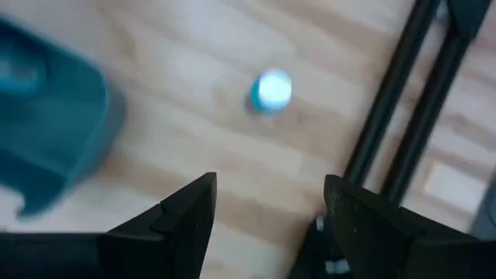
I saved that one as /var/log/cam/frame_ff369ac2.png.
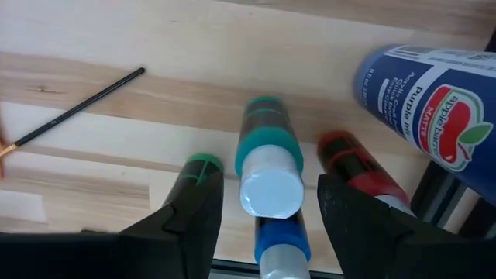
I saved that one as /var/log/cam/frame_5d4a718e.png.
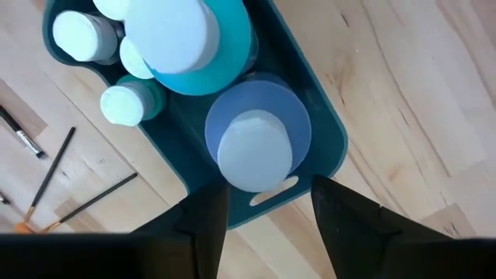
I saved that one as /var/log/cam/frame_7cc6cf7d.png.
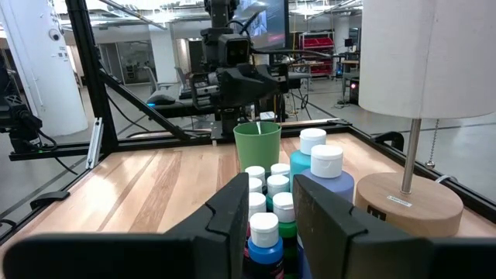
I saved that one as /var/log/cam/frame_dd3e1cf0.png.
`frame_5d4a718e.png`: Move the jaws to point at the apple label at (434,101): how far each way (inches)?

right by 2.5, up by 1.4

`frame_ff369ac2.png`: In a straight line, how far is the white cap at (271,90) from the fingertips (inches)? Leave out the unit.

4.4

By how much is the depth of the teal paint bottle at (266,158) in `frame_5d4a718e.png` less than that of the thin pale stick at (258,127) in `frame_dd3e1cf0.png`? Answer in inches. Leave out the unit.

14.9

